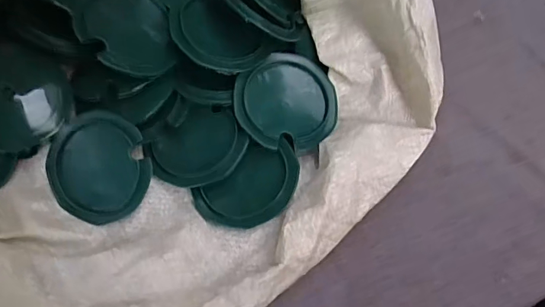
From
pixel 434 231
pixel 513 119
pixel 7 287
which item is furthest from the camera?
pixel 513 119

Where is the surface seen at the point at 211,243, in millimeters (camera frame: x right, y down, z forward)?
(-41, 60, 306)

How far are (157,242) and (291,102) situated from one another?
5.36 inches

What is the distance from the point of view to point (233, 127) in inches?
12.79

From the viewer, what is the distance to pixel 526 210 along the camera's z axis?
0.336 meters

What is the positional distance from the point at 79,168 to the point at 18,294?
0.086m

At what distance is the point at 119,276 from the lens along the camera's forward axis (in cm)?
29.3

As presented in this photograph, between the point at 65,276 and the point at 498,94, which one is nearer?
the point at 65,276

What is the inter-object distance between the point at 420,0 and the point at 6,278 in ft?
1.063

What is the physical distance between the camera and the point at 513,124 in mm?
362

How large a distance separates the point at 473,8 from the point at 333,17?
139 mm

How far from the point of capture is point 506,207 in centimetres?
33.6

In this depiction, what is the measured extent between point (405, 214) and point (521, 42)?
0.637 ft

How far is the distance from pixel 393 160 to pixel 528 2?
22.2cm

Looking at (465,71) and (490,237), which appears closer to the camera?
(490,237)

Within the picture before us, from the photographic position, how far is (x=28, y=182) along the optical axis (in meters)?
0.322

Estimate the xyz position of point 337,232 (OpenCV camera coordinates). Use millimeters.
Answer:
(42, 51, 299)

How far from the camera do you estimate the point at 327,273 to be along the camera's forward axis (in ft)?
1.030

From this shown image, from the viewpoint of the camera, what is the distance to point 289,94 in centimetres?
33.9

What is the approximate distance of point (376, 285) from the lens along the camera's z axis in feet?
1.028

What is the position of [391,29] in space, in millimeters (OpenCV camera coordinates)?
(89, -92, 342)

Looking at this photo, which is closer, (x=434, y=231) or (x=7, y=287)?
(x=7, y=287)

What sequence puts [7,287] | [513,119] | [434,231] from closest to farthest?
[7,287] → [434,231] → [513,119]
